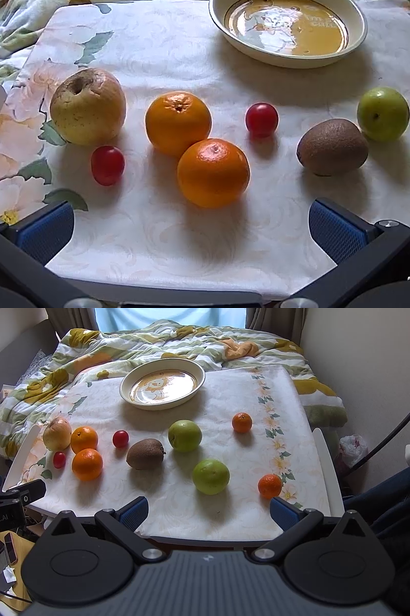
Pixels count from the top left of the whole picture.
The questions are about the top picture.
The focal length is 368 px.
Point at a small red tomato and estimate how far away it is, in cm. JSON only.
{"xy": [107, 165], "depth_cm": 30.3}
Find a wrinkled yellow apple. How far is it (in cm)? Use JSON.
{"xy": [88, 106], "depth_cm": 30.2}
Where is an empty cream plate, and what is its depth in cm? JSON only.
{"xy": [288, 27], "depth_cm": 44.7}
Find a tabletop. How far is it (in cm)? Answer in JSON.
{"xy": [172, 248], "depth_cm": 27.3}
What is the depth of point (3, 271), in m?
0.070
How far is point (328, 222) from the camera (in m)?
0.120
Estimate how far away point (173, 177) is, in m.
0.317
